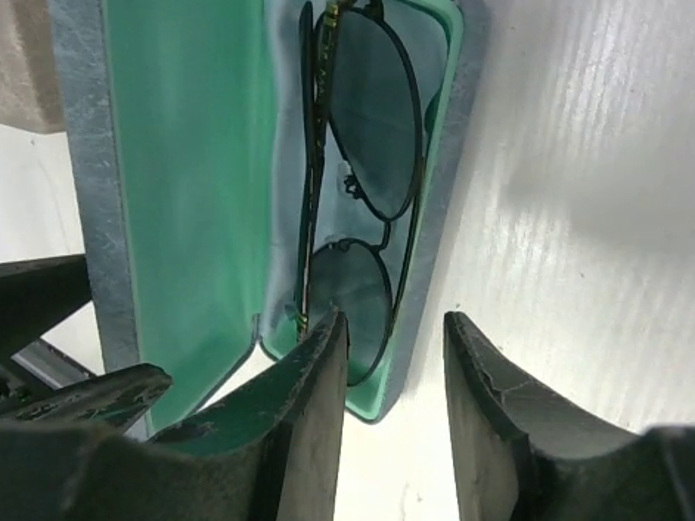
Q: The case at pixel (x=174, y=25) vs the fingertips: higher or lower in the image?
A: higher
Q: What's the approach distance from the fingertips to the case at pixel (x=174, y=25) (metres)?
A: 0.056m
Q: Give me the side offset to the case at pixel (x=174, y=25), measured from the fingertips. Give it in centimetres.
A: left by 5.6cm
